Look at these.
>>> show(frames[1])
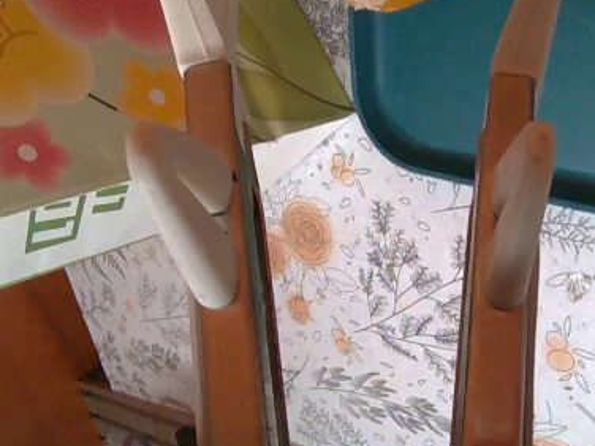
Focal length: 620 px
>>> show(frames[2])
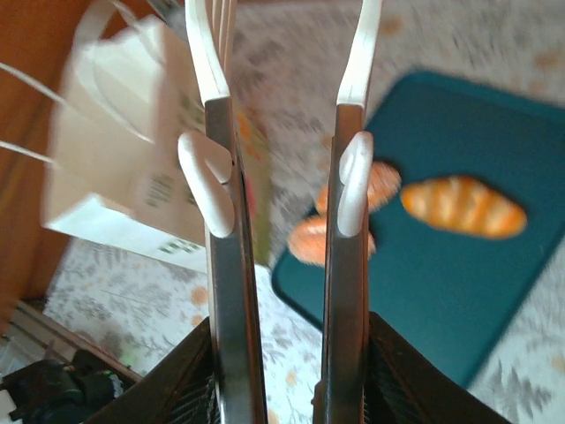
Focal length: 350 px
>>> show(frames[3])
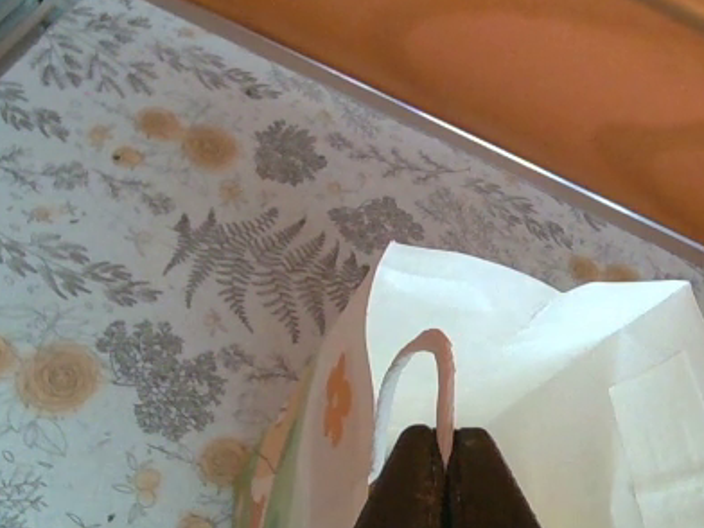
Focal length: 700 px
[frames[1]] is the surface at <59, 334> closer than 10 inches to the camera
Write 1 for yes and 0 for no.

0

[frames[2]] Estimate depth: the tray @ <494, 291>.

14.9 inches, roughly.

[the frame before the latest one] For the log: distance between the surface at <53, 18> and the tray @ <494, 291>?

My estimate is 33.1 inches.

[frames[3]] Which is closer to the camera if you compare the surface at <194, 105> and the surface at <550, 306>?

the surface at <550, 306>

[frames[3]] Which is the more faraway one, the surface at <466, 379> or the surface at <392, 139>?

The surface at <392, 139> is further away.

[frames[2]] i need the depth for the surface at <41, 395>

Approximately 16.5 inches.

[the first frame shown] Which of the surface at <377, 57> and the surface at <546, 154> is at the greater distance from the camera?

The surface at <377, 57>, I'd say.

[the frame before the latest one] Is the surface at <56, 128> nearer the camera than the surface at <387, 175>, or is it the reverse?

The nearer one is the surface at <56, 128>.

